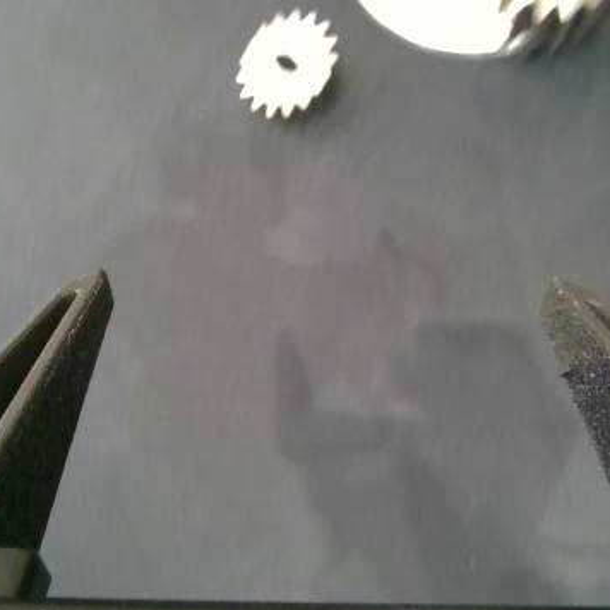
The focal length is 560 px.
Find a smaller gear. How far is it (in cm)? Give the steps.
Location: (290, 57)
Opposite edges: (250, 41), (325, 86)
Span in pixels = √((325 - 250)² + (86 - 41)²) = 87 px
Real span ≈ 4.2 cm
Depth = focal length · real span / span in pixels = 560 · 4.2 / 87 = 27.0 cm
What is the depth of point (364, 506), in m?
0.265
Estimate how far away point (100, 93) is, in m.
0.302
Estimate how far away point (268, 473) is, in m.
0.276
